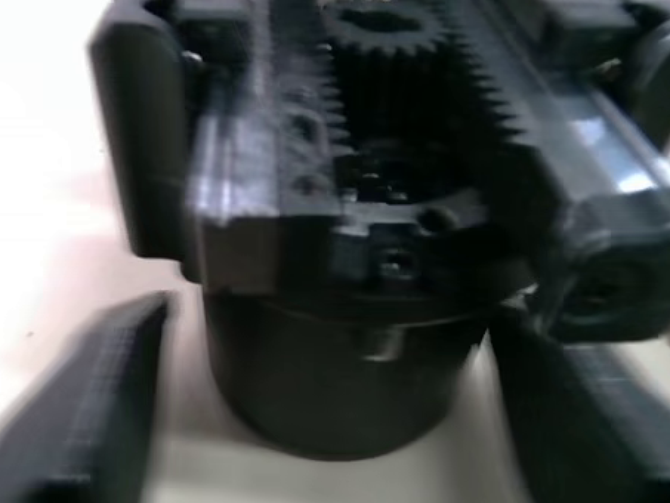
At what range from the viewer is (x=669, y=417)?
65mm

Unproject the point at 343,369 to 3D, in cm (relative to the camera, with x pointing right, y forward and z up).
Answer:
(0.1, 7.1, -1.4)

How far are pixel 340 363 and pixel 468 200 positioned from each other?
0.024 m

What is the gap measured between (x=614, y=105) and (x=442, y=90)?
17 mm

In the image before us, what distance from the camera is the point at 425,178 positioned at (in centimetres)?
6.8

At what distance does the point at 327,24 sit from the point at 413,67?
0.44 inches

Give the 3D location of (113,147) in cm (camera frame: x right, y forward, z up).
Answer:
(-2.4, 6.0, 1.1)

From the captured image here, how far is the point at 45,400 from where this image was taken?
2.43 inches

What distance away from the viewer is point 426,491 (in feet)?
0.298

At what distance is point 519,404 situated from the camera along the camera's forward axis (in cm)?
8.0

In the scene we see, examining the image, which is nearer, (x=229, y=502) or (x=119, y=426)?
(x=119, y=426)

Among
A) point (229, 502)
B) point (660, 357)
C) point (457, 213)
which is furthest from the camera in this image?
point (660, 357)

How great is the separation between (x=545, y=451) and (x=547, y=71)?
0.046m

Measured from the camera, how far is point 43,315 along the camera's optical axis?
0.109m

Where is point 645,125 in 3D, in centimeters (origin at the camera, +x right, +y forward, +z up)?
(3.2, 6.4, 1.3)

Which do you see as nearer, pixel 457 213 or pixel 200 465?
pixel 457 213

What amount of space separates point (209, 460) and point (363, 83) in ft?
0.205

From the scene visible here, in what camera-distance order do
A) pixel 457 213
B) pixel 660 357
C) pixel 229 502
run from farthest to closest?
1. pixel 660 357
2. pixel 229 502
3. pixel 457 213

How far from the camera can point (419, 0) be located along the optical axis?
0.071 meters

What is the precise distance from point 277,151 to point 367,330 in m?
0.023

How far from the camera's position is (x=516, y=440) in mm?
83

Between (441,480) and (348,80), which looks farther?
(441,480)

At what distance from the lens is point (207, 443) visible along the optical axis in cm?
9.4
